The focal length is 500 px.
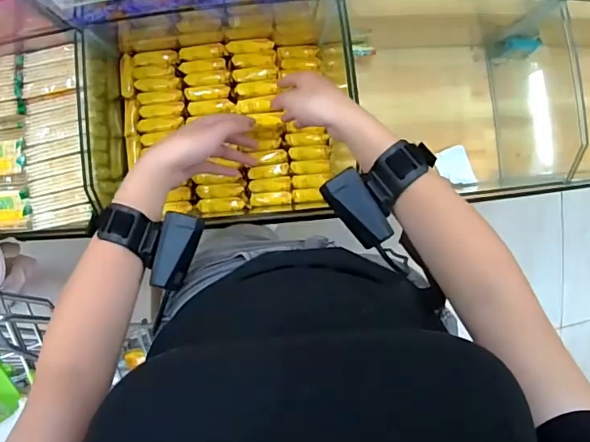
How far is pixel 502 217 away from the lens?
1.456m

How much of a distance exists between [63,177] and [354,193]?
34.4cm

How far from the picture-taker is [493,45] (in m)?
0.741

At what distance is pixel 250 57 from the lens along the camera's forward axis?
25.18 inches

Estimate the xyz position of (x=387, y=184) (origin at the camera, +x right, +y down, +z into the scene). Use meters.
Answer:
(0.079, -0.030, 0.419)

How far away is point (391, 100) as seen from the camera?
753mm

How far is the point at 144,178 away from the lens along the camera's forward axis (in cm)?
43.4

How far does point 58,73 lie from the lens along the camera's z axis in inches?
21.18

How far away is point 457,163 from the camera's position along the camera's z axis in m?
0.752

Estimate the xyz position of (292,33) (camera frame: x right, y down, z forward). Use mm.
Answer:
(1, -270, 687)

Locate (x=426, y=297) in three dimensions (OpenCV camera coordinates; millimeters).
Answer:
(114, 67, 418)

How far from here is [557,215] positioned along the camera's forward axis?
1329 mm

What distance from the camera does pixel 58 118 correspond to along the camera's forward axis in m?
0.539
